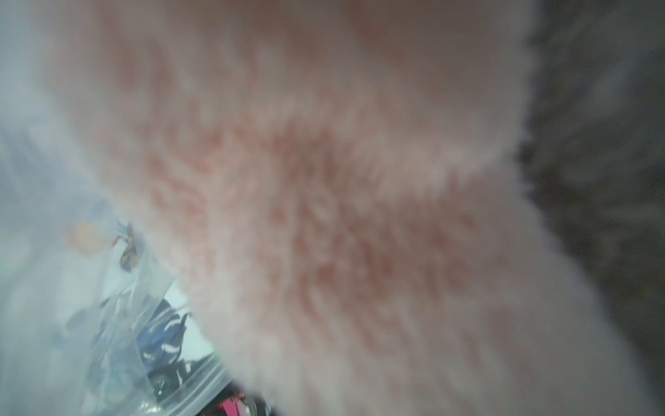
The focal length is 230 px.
**How far do you reckon the spot at 76,244 is from the spot at 70,279? Give it in mm.**
65 mm

**Depth to the spot at 49,348, please. Give it in mm.**
441 mm

**Depth of the spot at 76,244 from the viewer? Give it in mm.**
448 mm

**Please tell me the depth of the spot at 70,279 as seen from the camera. Give it in mm.**
449 mm

